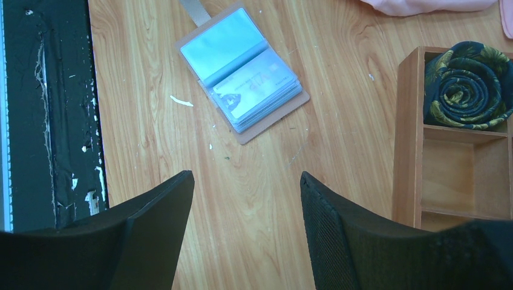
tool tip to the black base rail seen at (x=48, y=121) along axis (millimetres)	158
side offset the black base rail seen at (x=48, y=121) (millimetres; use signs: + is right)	-263
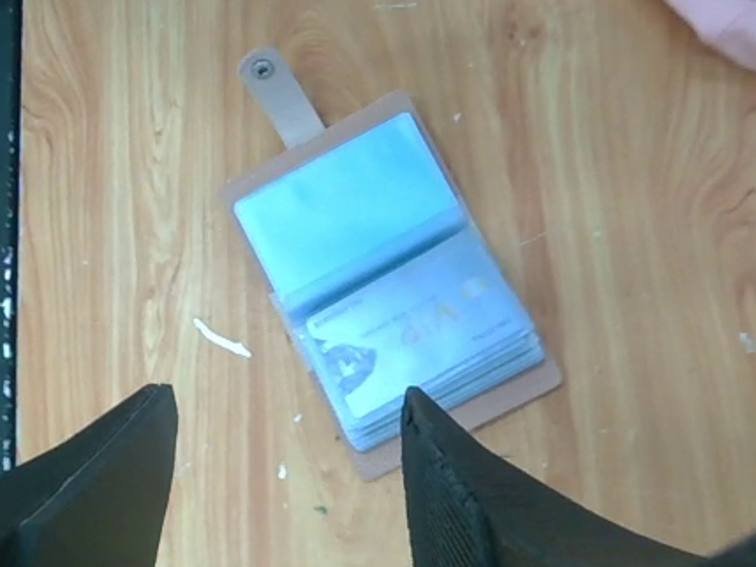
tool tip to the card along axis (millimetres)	131
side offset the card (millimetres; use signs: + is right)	+52
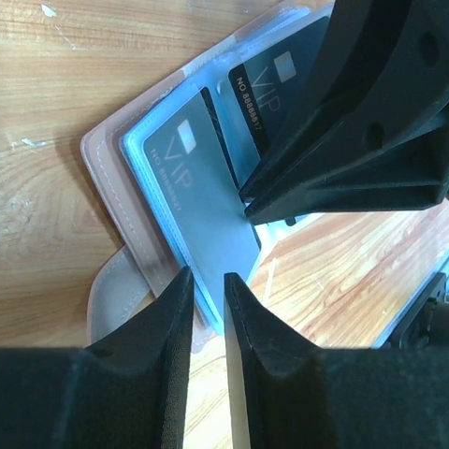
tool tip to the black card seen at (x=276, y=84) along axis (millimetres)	82
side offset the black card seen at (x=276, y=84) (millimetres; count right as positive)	+28
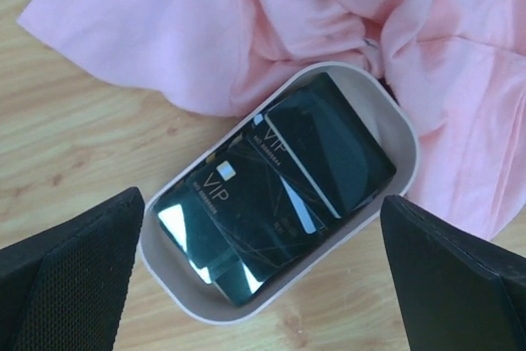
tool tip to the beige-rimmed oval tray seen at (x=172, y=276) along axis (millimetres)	35
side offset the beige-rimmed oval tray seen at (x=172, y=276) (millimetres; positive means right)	-62
